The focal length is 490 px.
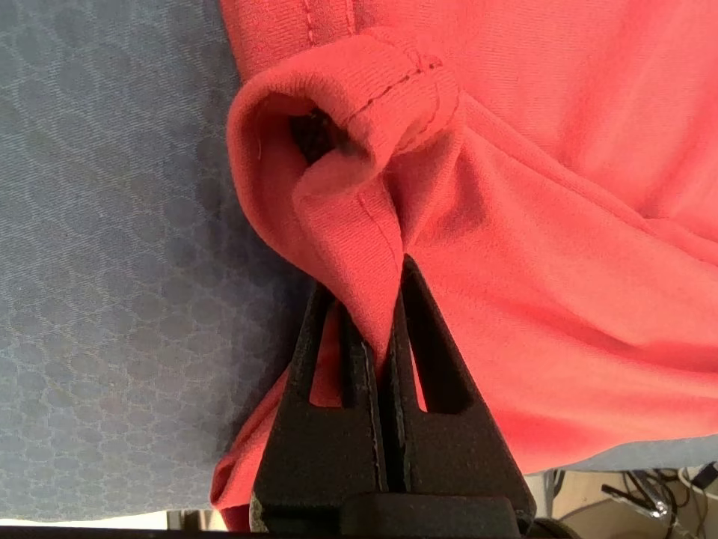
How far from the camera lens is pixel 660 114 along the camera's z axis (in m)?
0.126

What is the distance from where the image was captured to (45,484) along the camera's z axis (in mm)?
130

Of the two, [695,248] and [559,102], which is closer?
[559,102]

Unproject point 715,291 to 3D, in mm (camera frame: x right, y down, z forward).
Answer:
(104, 7, 150)

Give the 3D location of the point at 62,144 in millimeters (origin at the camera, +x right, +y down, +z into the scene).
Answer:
(-57, -24, 90)

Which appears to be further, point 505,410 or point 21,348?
point 505,410

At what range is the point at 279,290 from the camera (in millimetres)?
115

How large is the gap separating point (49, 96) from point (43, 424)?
0.265 feet

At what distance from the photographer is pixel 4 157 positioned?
0.292ft

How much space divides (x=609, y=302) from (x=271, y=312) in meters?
0.096

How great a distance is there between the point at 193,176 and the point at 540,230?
84mm

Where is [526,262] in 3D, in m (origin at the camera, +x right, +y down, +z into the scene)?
(0.042, -0.002, 0.128)

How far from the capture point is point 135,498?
143mm

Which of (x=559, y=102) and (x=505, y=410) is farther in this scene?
(x=505, y=410)

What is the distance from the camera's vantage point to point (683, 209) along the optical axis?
14.1 cm

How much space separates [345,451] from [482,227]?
66 mm

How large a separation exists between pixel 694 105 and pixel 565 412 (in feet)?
0.317

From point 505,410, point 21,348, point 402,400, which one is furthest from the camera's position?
point 505,410

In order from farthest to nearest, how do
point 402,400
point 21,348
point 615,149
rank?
point 615,149 → point 21,348 → point 402,400

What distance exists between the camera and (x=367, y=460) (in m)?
0.075

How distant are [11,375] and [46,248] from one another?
0.117 feet

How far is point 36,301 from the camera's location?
101 mm

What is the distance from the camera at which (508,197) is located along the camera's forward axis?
0.119 meters
